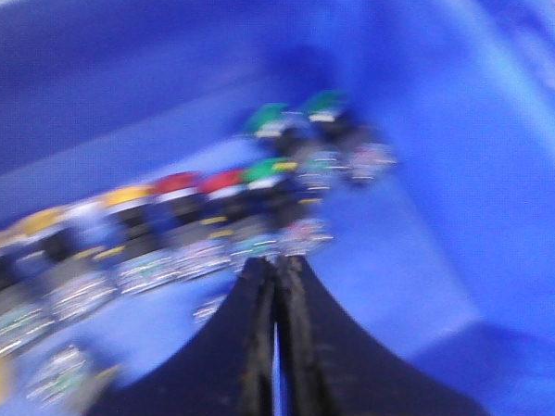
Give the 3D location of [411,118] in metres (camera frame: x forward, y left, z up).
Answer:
(0.321, -0.095, 0.064)

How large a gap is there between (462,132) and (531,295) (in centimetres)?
11.3

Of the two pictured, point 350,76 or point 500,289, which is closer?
point 500,289

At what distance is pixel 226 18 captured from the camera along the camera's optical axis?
301 mm

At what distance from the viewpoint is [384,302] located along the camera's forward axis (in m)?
0.358

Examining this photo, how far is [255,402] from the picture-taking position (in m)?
0.068

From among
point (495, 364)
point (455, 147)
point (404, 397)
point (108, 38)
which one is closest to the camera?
point (404, 397)

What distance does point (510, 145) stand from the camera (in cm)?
24.9

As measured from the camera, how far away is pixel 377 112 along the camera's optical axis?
0.355 m

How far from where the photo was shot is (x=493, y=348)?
1.159 ft

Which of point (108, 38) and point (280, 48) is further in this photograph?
point (280, 48)

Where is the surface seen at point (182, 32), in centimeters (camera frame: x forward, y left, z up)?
(29.3, 6.2, 11.5)

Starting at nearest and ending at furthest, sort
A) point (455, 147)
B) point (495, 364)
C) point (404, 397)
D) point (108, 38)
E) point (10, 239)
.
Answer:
point (404, 397) → point (108, 38) → point (455, 147) → point (10, 239) → point (495, 364)

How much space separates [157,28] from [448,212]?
237mm

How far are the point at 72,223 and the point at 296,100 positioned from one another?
20.7cm

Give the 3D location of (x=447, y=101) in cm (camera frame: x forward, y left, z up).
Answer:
(27.9, -10.4, 6.6)

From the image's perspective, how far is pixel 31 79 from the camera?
0.889 feet

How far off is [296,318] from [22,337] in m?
0.276

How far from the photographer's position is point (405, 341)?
14.00 inches

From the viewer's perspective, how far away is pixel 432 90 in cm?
28.7

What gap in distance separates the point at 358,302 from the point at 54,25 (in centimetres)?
27.4

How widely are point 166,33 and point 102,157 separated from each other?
0.124m
